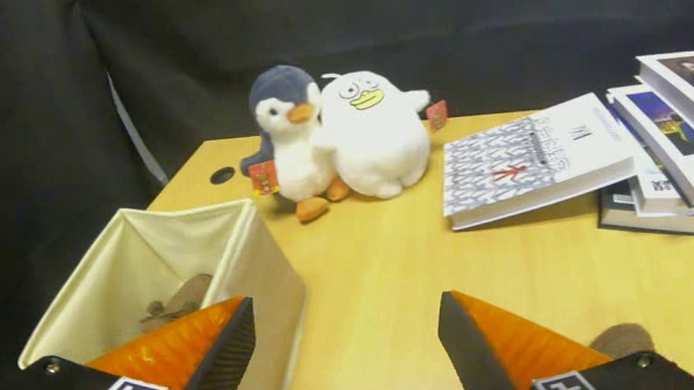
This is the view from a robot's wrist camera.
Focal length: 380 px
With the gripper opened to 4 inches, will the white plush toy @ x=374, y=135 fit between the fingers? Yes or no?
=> no
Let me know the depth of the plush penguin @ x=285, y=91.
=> roughly 19.6 inches
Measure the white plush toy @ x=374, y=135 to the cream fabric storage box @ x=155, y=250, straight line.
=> roughly 13.0 inches
